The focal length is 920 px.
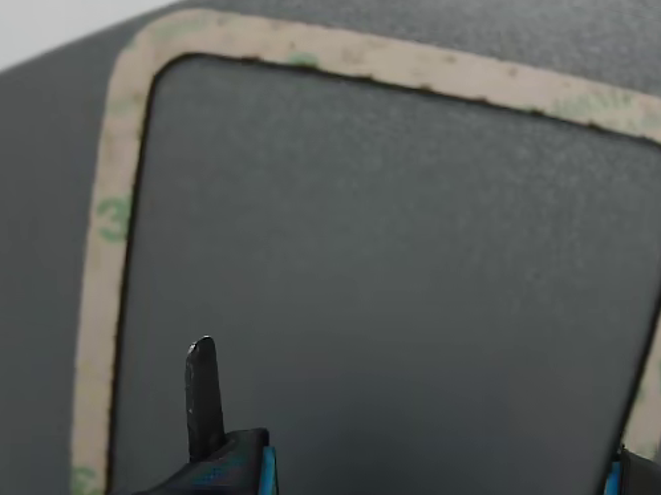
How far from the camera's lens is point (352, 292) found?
231 mm

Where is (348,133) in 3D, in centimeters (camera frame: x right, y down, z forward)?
(0.4, -2.8, 22.1)

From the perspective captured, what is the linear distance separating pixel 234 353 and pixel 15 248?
6.7cm

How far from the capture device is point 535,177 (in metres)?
0.219

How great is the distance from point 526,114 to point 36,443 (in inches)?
6.46

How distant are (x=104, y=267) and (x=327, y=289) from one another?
0.191 feet

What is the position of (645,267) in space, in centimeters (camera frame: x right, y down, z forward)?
(8.0, 0.5, 22.1)

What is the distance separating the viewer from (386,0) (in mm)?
214

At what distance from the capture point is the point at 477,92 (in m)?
0.211

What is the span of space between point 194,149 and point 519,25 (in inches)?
3.37

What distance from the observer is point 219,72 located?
221 mm

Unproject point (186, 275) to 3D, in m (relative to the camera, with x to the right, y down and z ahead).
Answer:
(-0.037, 0.007, 0.233)

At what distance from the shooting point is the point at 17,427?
0.249 m

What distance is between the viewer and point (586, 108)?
0.208 metres

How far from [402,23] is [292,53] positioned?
27 millimetres

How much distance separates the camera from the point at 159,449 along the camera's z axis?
9.65 inches

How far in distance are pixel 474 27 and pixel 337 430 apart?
0.361ft

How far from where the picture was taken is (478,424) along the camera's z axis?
235 mm
